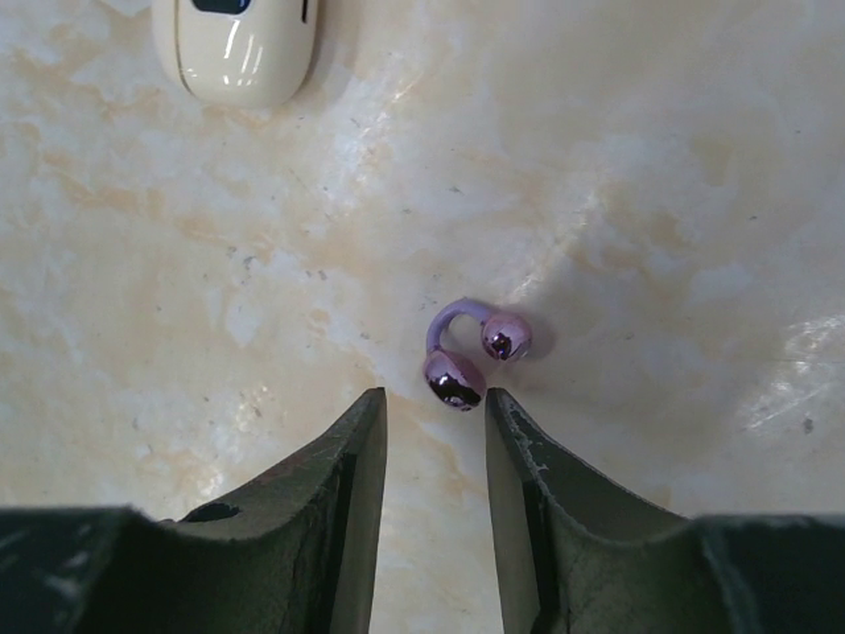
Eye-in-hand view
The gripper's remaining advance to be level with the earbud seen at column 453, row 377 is 6 mm.
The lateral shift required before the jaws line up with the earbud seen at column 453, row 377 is 4 mm right.
